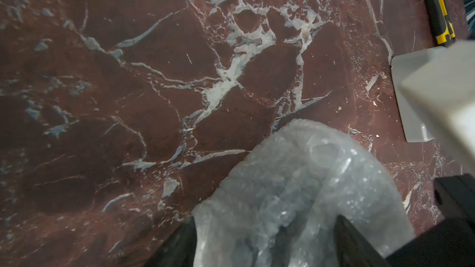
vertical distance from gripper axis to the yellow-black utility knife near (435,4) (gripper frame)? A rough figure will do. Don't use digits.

Ninety-nine millimetres up

